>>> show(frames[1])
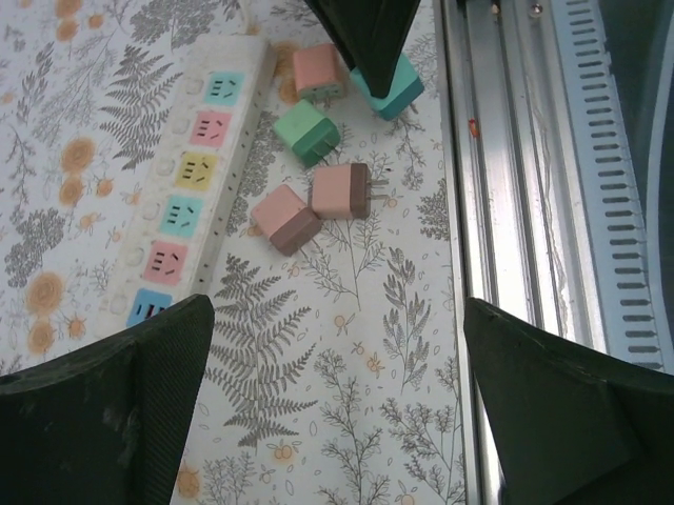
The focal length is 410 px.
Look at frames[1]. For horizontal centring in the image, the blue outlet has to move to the right.
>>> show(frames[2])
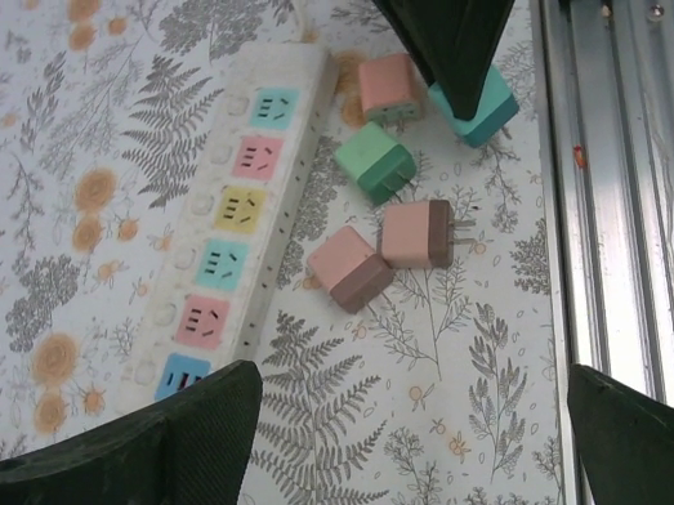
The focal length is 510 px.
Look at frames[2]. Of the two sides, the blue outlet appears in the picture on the left.
